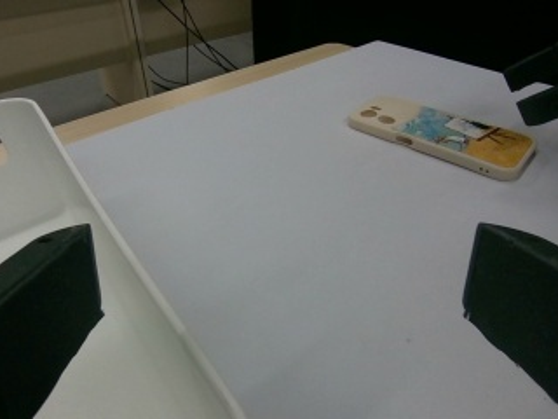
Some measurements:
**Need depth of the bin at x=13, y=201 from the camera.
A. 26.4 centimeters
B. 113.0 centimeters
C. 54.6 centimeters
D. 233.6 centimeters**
A

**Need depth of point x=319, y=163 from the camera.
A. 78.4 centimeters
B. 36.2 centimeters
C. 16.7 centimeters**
B

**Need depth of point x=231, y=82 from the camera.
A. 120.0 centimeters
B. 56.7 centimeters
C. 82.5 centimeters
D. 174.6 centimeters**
B

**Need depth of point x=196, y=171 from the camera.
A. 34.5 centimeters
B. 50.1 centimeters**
A

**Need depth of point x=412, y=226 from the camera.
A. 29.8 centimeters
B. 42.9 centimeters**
A

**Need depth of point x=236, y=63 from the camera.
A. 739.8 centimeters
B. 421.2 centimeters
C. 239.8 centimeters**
C

